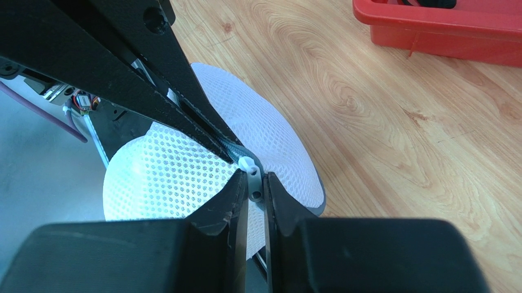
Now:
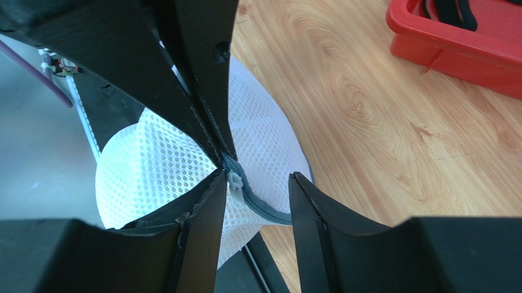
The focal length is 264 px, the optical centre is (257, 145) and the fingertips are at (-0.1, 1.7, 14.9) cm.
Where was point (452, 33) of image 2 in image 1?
[418, 14]
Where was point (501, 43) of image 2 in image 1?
[469, 15]
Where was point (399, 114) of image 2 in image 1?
[390, 103]
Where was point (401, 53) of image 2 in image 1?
[382, 42]
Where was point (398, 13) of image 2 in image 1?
[362, 4]
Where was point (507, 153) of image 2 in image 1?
[512, 125]
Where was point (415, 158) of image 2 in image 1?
[413, 145]
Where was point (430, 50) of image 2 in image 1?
[406, 33]
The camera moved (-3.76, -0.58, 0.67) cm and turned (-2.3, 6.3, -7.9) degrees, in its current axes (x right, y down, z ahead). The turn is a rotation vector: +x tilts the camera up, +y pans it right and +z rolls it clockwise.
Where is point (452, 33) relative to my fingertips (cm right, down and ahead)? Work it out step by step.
Match in image 1: (418, 14)
Lens distortion: small
Corrected for the turn = (418, 14) rotated by (2.3, -6.3, 7.9) degrees = (399, 30)
Disparity in x = 399 - 452 = -53 px
Pixels from centre = 399 - 257 = 142 px
Depth = (focal length * move right - pixels from centre * move ahead) / disparity = (264 * (-3.76) - 142 * 0.67) / (-53) = (-992.64 - 95.14) / (-53) = -1087.78 / (-53) = 20.5 cm
Right of the camera: about 15.3 cm
Down from the camera: about -8.9 cm
Offset = (right, down, depth) - fingertips = (15.3, -8.9, 20.5) - (-0.1, 1.7, 14.9) = (15.4, -10.6, 5.6) cm
Is that point where the fingertips would close? no
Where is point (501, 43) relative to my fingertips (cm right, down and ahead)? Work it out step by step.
Match in image 1: (469, 15)
Lens distortion: small
Corrected for the turn = (469, 15) rotated by (2.3, -6.3, 7.9) degrees = (443, 40)
Disparity in x = 443 - 501 = -58 px
Pixels from centre = 443 - 257 = 186 px
Depth = (focal length * move right - pixels from centre * move ahead) / disparity = (264 * (-3.76) - 186 * 0.67) / (-58) = (-992.64 - 124.62) / (-58) = -1117.26 / (-58) = 19.3 cm
Right of the camera: about 18.0 cm
Down from the camera: about -7.5 cm
Offset = (right, down, depth) - fingertips = (18.0, -7.5, 19.3) - (-0.1, 1.7, 14.9) = (18.1, -9.2, 4.4) cm
Is that point where the fingertips would close? no
